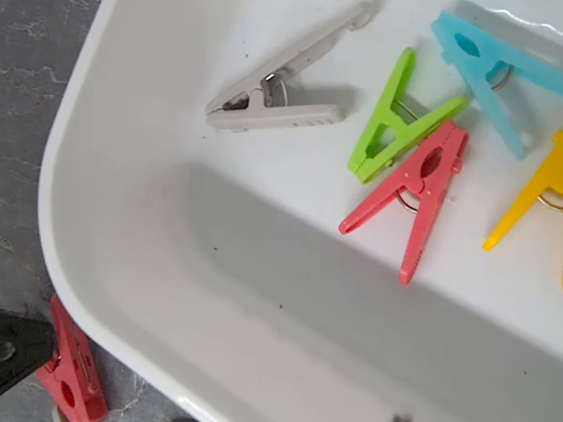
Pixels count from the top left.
nearer the camera? the surface at (313, 93) or the white storage box at (78, 121)
Tell me briefly.
That's the white storage box at (78, 121).
How far off is the surface at (434, 127) from whoever took this picture? No need to be exact. Tell me briefly.
Roughly 193 mm from the viewpoint.
Which is further off, the surface at (293, 141) or the surface at (25, 18)? Tell me briefly.
The surface at (25, 18) is deeper.
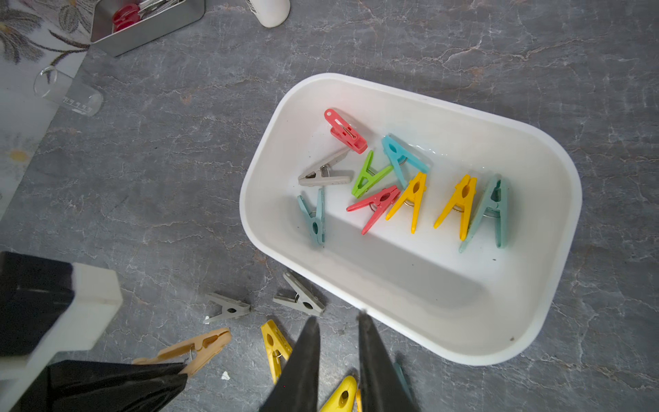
nearer the camera? the surface at (152, 203) or the storage box at (428, 296)
Tell me briefly.
That's the storage box at (428, 296).
How far off is the surface at (334, 36) from whoever took this picture? No need to be exact. Tell me briefly.
Roughly 303 mm from the viewpoint.
Which is further off, the surface at (439, 335) or the surface at (403, 165)? Tell me briefly.
The surface at (403, 165) is deeper.
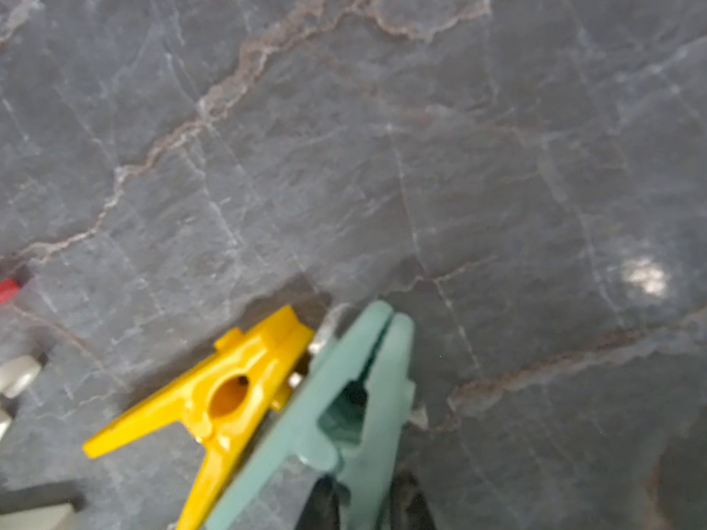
nearer the camera? the surface at (103, 469) or the grey marbled tabletop at (615, 128)
Tell me briefly.
That's the grey marbled tabletop at (615, 128).
How far off is the surface at (274, 145) from whoever took this picture? No need to be exact. Tell me briefly.
Roughly 84 mm from the viewpoint.
